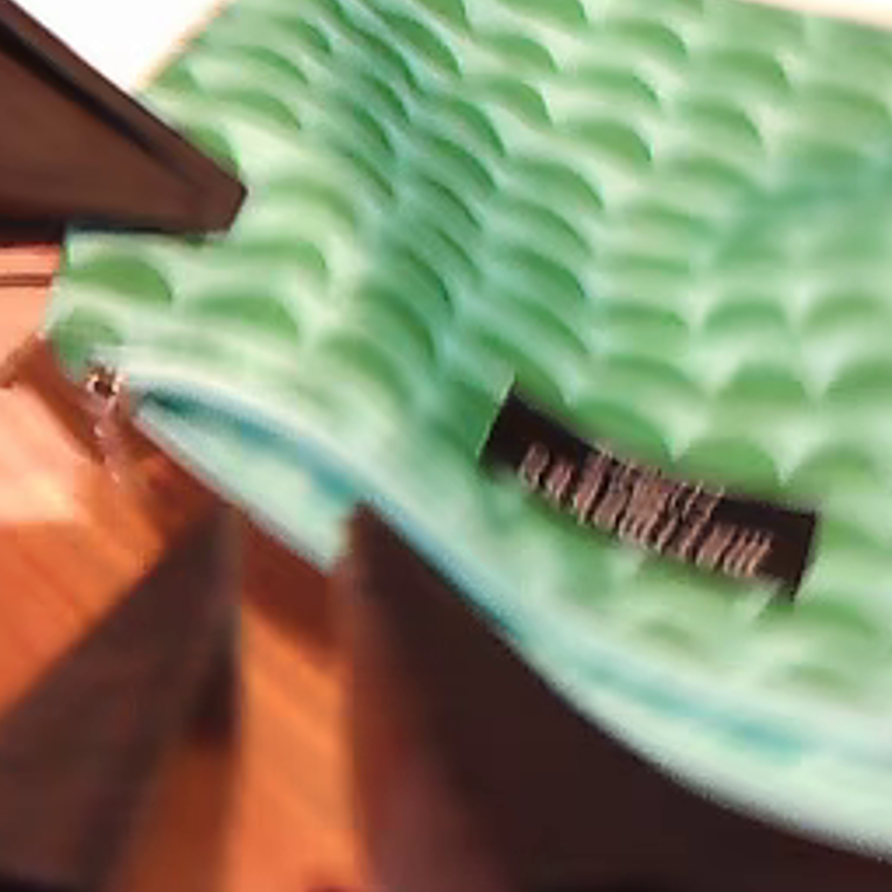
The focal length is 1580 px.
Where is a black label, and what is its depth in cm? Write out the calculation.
Location: (736, 536)
Edges: (492, 436), (806, 563)
Apparent size = √((806 − 492)² + (563 − 436)²) = 339 px
Physical size ≈ 5.4 cm
Depth = focal length × physical size / apparent size = 1580 × 5.4 / 339 = 25.2 cm
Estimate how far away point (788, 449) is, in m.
0.253
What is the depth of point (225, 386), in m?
0.249
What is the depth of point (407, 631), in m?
0.106
